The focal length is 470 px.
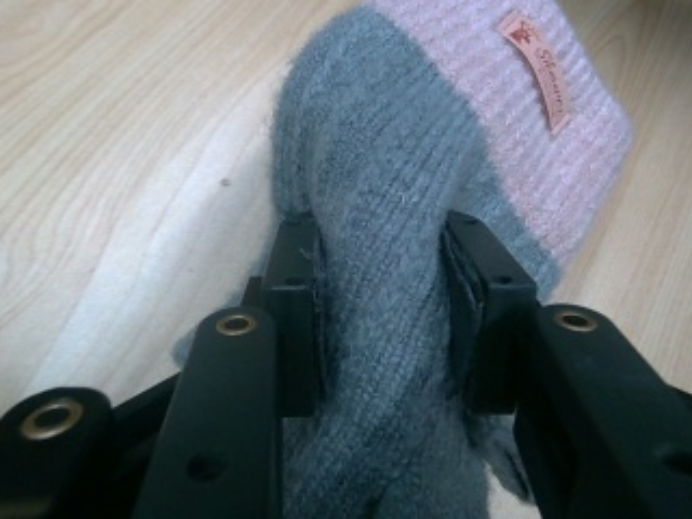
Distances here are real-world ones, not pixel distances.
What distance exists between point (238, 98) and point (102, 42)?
7.0 cm

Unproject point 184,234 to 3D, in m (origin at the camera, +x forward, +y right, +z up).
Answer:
(0.189, -0.065, 0.010)

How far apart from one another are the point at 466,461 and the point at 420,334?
29 millimetres

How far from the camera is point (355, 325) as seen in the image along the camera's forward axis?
0.095m

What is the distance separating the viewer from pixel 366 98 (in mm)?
107

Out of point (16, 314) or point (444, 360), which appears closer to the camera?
point (444, 360)

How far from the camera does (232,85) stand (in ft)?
0.714

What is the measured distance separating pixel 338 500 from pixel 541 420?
4.2 cm

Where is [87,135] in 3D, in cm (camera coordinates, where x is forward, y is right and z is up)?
(20.0, -11.1, 5.3)

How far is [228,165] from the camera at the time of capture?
20.3cm

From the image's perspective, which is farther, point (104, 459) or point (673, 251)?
point (673, 251)

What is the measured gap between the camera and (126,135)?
0.202m

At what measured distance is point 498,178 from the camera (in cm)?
13.1

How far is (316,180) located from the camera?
110mm

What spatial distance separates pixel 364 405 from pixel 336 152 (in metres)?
0.054

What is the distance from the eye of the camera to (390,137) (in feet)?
0.339

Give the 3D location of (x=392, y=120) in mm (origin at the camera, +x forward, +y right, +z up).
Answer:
(105, 10, 31)

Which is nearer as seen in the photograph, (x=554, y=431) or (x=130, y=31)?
(x=554, y=431)

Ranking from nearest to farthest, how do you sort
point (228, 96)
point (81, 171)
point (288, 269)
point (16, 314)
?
point (288, 269), point (16, 314), point (81, 171), point (228, 96)

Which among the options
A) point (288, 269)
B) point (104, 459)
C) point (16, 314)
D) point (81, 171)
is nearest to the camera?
point (104, 459)

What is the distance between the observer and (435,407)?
0.308ft

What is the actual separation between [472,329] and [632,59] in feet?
0.830
